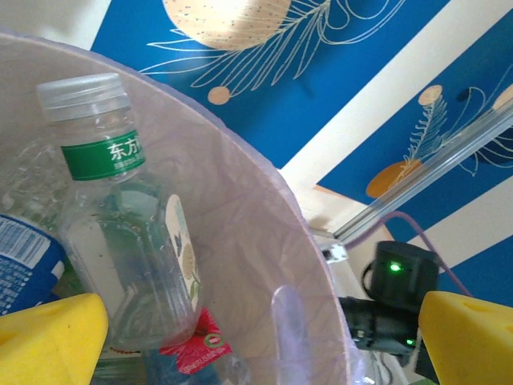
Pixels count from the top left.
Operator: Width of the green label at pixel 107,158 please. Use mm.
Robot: Around 18 mm, I'd say.
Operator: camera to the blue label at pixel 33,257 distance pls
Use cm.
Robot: Approximately 16.0 cm.
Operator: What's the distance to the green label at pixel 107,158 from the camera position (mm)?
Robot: Approximately 161 mm.
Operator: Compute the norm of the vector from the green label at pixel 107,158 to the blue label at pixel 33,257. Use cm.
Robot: Looks like 6.4 cm.
